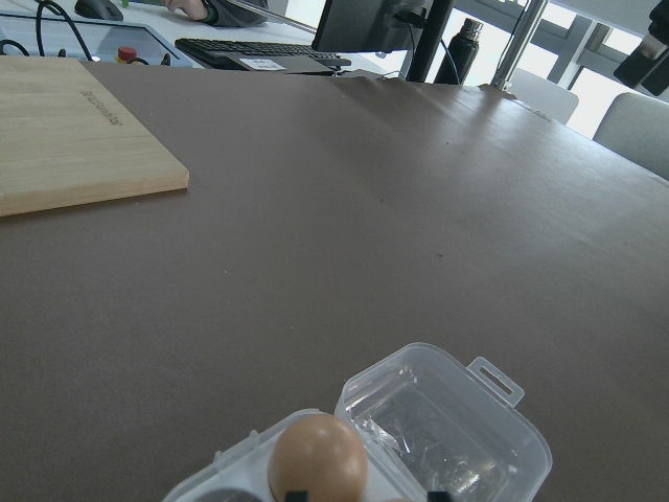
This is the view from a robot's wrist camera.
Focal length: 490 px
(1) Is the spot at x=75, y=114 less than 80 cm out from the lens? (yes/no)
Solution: Yes
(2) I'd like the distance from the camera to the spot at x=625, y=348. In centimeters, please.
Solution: 43.2 cm
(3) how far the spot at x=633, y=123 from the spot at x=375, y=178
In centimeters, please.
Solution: 184.7 cm
